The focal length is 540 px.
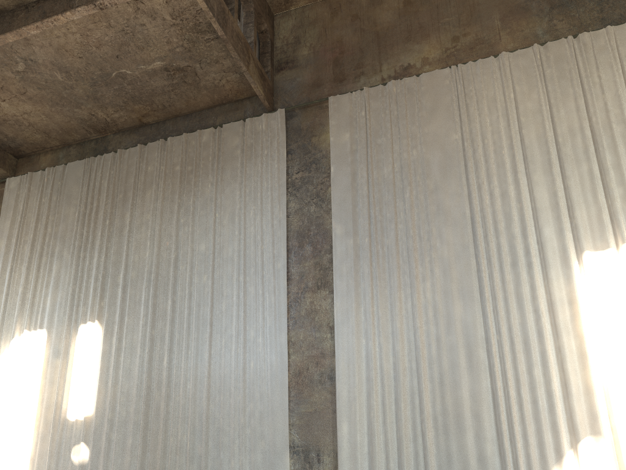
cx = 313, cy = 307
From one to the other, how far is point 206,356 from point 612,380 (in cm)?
683

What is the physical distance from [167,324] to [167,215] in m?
2.50

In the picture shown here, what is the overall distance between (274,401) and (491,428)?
3680 mm

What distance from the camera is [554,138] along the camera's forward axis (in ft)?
30.8

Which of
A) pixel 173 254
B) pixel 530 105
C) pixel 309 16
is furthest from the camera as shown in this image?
pixel 309 16

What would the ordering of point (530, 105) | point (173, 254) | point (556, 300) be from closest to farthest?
1. point (556, 300)
2. point (530, 105)
3. point (173, 254)

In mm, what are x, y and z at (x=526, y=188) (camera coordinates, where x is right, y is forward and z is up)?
(3686, 9296, 2066)

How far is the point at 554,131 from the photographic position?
9.44 m

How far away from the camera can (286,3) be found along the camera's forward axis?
12.4 metres

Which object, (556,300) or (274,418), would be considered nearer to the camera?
(556,300)

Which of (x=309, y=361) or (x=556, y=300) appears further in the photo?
(x=309, y=361)

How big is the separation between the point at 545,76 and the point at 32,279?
1163 centimetres

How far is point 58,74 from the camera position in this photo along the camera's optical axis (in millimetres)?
11331

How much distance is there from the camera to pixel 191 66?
36.8ft

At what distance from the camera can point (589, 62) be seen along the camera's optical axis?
31.3 feet

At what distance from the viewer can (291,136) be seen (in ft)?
37.5

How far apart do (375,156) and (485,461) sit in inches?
232

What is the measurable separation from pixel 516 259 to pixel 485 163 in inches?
77.8

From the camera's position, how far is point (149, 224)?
38.6ft

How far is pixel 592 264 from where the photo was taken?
8.49m

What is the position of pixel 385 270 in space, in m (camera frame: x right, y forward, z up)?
(1.30, 9.67, 0.66)

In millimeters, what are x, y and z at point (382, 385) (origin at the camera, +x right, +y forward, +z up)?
(1171, 8987, -1305)

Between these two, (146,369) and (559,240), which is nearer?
(559,240)
